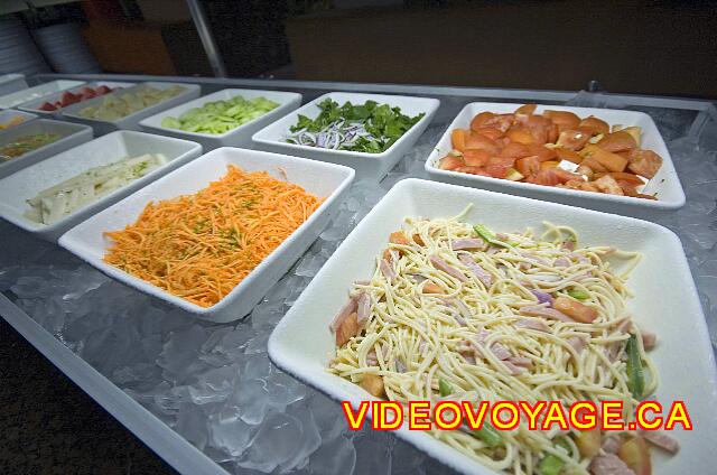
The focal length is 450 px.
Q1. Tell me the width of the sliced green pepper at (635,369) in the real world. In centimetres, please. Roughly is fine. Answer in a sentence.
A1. To fit around the sliced green pepper at (635,369), the fingers should spread 1 centimetre.

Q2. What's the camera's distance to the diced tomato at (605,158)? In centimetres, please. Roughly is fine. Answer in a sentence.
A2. The z-distance from the camera to the diced tomato at (605,158) is 45 centimetres.

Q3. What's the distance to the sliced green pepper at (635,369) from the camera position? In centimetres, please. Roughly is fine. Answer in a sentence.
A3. In this image, the depth of the sliced green pepper at (635,369) is roughly 31 centimetres.

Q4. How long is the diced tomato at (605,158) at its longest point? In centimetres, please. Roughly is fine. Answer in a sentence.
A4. The true length of the diced tomato at (605,158), not its pixel size, is 5 centimetres.

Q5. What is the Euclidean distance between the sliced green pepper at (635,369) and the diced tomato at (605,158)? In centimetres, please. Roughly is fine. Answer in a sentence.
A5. Measured in 3D, the distance from the sliced green pepper at (635,369) to the diced tomato at (605,158) is 22 centimetres.

